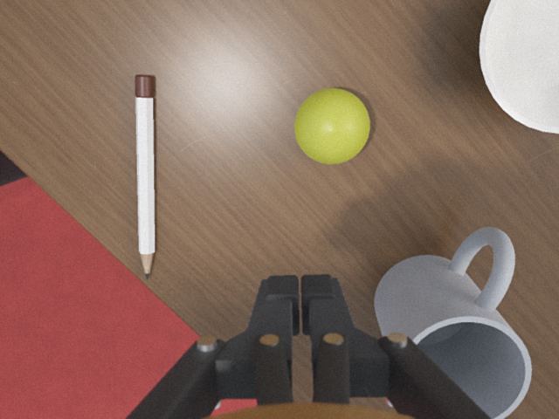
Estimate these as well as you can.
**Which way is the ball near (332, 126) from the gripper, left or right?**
Relative to my fingers, the ball near (332, 126) is on my right.

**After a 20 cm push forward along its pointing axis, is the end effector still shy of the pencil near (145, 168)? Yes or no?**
No.

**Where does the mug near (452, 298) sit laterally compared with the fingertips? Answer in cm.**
I need to move sideways to line up with the mug near (452, 298), and the move is 8.2 cm right.

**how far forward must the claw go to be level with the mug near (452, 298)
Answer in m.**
The forward offset of the mug near (452, 298) from the gripper's fingertips along the approach axis is 0.092 m.

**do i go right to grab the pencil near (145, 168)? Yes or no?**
No.

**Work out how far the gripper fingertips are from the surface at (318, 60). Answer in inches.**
The gap from the gripper tips to the surface at (318, 60) is around 7.0 in.

